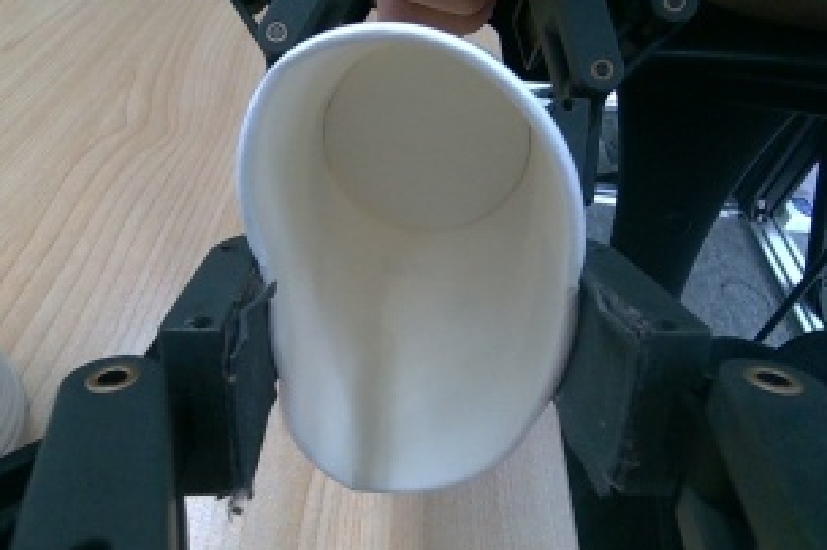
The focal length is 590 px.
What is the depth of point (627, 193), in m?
0.40
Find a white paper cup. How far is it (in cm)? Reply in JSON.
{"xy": [408, 185], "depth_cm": 13.6}
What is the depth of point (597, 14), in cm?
13.5
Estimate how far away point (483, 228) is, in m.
0.14
